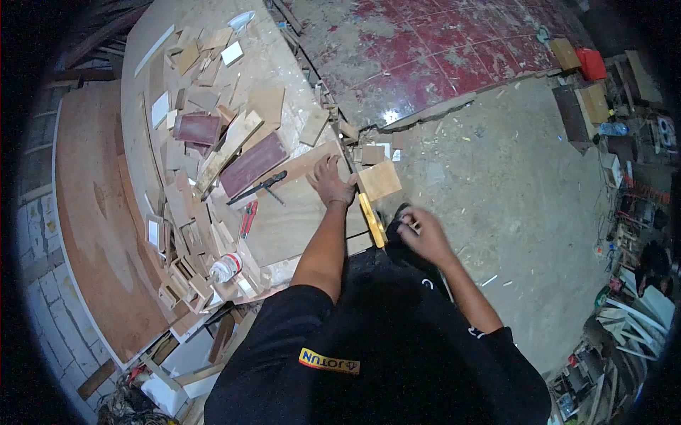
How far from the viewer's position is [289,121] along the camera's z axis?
61.3 cm

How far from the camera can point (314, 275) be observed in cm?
36.8

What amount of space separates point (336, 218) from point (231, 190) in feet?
1.405

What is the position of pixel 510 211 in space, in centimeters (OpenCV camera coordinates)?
(114.6, -6.4, 128.4)

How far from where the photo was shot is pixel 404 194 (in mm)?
1358

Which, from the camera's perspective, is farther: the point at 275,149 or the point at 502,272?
the point at 502,272

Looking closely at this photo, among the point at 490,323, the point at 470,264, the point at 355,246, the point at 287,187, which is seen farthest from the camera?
the point at 470,264

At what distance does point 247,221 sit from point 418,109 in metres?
1.057

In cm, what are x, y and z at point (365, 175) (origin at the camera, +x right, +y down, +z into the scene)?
(3.7, -12.9, 61.9)

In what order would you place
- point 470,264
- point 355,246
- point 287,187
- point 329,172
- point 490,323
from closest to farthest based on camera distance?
point 490,323 → point 329,172 → point 287,187 → point 355,246 → point 470,264

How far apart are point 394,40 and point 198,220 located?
138.6 centimetres

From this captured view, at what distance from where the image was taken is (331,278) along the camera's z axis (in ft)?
1.212

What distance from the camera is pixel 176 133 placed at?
0.585 m

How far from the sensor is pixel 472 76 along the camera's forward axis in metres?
0.946

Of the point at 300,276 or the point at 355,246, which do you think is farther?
the point at 355,246

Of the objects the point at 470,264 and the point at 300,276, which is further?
the point at 470,264

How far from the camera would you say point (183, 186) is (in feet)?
2.248

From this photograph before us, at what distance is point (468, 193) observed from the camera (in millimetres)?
1280

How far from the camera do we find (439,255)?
0.407m

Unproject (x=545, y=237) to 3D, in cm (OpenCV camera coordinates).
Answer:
(163.4, 15.1, 130.3)

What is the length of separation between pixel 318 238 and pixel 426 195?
1.039 m

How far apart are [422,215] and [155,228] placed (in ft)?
3.218

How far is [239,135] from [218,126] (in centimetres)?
8.2
